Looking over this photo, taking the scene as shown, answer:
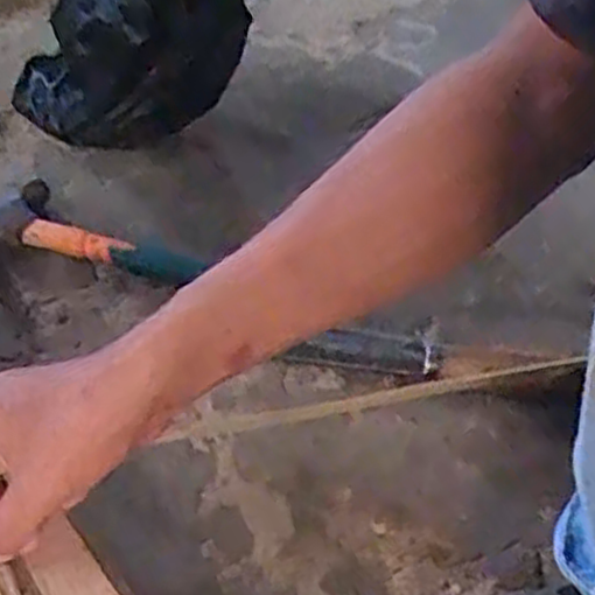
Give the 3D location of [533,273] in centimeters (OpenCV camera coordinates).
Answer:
(18.4, -1.9, 68.8)

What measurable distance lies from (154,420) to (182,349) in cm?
3.6

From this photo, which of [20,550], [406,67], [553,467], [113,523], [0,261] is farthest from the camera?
[406,67]

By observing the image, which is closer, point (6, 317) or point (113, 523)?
point (113, 523)

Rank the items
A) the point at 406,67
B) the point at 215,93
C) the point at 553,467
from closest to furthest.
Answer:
the point at 553,467
the point at 215,93
the point at 406,67

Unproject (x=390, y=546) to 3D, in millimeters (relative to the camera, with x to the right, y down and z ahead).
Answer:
(53, 143, 502)

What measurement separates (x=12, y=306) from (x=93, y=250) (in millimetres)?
73

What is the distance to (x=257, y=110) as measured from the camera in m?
0.821

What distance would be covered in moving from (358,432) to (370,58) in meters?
0.550

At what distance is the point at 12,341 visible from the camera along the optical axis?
0.577 meters

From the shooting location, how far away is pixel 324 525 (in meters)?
0.505

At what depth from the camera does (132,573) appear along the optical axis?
0.466m

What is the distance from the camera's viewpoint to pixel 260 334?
39.6cm

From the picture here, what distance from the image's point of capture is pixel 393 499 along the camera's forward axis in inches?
20.63

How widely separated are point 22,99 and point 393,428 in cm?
45.2

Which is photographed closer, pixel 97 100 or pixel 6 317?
pixel 6 317

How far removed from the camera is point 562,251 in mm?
692

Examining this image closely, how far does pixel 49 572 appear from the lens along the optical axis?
0.400 m

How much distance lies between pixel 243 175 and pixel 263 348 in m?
0.395

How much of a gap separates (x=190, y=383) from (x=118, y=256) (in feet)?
0.892

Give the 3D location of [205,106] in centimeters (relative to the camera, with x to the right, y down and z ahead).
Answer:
(-8.3, -17.2, 78.7)

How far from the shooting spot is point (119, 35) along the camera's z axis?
2.208 ft

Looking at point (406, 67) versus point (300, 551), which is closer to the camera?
point (300, 551)
